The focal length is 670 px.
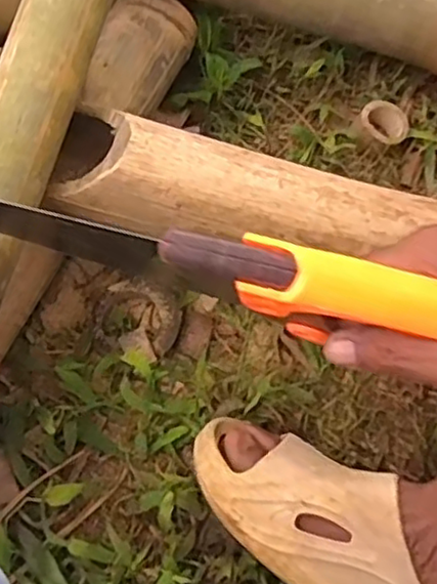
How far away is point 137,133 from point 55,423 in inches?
9.78

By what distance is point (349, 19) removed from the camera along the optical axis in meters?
0.646

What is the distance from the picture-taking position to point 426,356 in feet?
1.052

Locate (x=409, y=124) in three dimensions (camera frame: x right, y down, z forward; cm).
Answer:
(19.5, -17.5, 71.2)

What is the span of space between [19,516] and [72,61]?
1.163 ft

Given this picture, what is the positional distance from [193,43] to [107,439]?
1.255 ft

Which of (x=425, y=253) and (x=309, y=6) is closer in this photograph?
(x=425, y=253)

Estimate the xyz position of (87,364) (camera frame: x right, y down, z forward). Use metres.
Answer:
(-0.117, 0.063, 0.594)

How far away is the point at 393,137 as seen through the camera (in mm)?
684

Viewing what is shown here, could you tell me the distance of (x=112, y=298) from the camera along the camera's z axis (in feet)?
1.990

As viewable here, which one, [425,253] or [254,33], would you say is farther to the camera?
[254,33]

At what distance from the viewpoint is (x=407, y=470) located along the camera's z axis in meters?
0.618

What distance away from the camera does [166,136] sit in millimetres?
490

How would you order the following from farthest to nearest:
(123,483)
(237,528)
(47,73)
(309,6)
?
(309,6) > (123,483) > (237,528) > (47,73)

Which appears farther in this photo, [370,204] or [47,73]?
[370,204]

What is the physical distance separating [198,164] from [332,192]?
103 millimetres

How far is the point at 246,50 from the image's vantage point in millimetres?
728

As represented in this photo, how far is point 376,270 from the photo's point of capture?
1.059 feet

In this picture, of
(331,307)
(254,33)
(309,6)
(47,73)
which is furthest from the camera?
(254,33)

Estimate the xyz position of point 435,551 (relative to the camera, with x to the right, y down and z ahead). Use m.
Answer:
(0.138, 0.167, 0.487)

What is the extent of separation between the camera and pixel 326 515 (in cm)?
49.6

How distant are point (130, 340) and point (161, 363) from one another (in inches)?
1.32

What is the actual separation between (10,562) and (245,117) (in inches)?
18.06
